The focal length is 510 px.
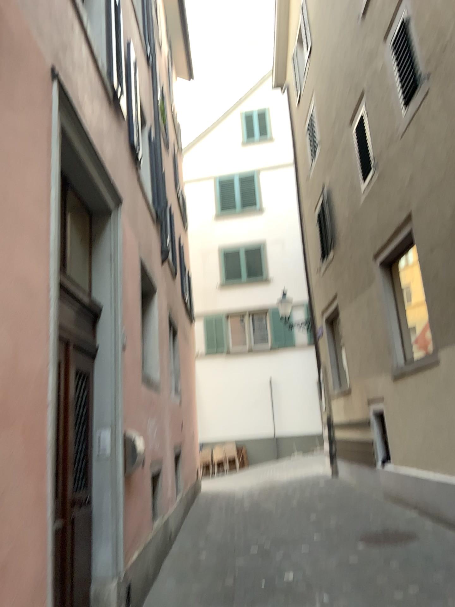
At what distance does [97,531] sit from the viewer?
137 inches

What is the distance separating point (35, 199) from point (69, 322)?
105 centimetres

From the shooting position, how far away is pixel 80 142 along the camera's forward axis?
11.3 ft

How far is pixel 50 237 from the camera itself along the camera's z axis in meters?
2.62

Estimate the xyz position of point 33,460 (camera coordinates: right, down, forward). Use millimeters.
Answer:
(-848, 687, 2209)

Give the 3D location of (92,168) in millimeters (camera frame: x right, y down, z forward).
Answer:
(-994, -975, 3719)

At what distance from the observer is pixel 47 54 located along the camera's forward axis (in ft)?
9.28

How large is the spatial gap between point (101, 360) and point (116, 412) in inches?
16.4

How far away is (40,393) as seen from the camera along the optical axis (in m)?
2.33

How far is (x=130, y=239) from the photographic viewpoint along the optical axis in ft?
16.1

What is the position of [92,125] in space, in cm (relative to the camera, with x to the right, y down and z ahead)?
(-99, -128, 371)

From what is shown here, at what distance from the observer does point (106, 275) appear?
168 inches

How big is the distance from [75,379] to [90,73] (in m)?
2.27

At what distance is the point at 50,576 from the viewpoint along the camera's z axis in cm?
230

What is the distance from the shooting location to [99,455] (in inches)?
144
